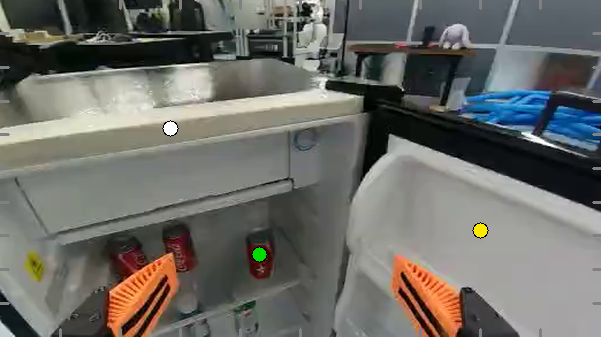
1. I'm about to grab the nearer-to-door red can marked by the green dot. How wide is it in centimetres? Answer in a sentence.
The physical width of the nearer-to-door red can marked by the green dot comes out to 5.8 cm.
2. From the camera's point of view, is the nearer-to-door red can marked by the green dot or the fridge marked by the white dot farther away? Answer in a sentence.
Comparing the fridge marked by the white dot with the nearer-to-door red can marked by the green dot, the object at greater depth is the nearer-to-door red can.
